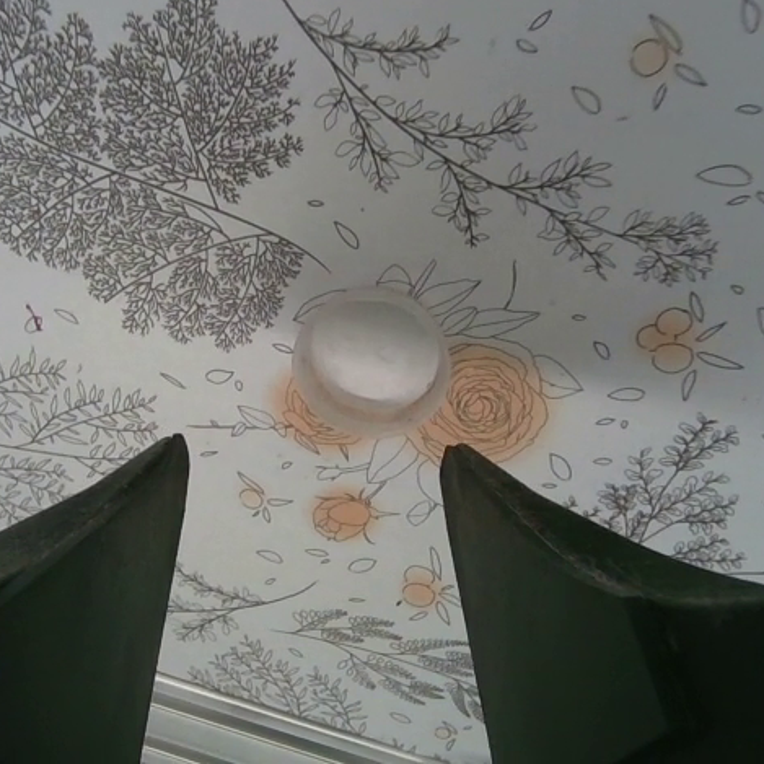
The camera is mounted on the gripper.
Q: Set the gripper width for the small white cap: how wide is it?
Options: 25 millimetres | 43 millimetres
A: 43 millimetres
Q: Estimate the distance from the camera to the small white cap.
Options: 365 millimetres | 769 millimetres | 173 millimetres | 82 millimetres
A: 173 millimetres
